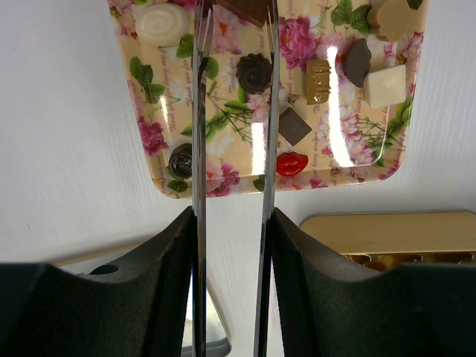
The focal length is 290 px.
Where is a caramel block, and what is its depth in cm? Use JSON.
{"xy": [317, 68], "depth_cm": 20.5}
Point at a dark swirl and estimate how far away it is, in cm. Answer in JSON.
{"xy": [253, 67], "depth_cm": 20.7}
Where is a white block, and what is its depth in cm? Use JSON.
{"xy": [385, 85], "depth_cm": 21.2}
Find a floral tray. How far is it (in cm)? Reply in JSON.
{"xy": [317, 27], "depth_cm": 20.9}
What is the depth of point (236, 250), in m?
0.302
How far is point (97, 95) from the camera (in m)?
0.233
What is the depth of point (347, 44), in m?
0.214
